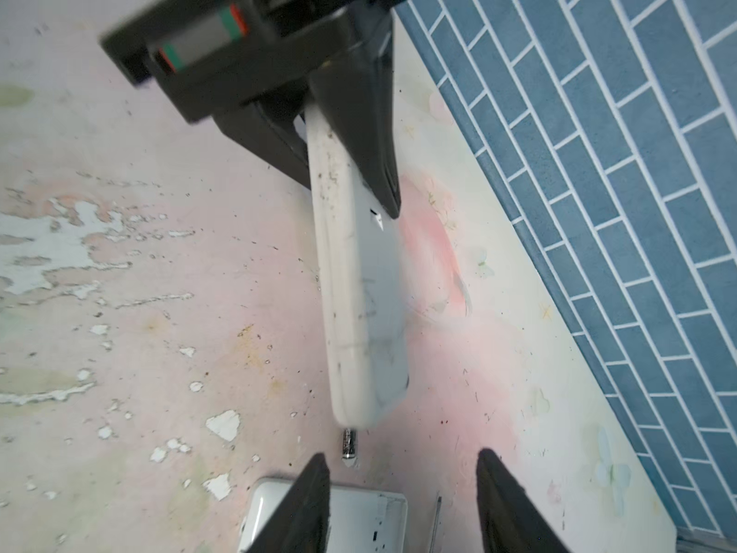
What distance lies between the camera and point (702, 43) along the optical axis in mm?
299

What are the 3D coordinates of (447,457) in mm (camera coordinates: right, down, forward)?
(81, 172, 303)

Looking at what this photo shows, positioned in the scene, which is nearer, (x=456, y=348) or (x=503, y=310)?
(x=456, y=348)

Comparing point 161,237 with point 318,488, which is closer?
point 318,488

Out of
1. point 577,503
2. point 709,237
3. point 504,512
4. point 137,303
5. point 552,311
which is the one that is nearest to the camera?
point 504,512

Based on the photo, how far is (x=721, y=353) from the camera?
0.375 meters

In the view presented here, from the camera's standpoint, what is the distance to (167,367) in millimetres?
220

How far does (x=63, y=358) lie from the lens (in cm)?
19.9

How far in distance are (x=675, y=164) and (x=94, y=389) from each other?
58.3 cm

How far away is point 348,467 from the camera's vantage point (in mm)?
255

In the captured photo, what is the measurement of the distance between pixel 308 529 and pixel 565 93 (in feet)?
1.694

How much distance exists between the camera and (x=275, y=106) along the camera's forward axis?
12.1 cm

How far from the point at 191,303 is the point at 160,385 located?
54 mm

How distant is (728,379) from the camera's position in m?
0.380

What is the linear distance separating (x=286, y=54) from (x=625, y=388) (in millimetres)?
660

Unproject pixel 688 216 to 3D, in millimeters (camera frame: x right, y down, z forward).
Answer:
(398, -71, 351)

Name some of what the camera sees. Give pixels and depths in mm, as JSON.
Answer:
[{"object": "white remote", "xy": [360, 286], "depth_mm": 120}]

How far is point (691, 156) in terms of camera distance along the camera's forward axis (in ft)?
1.088
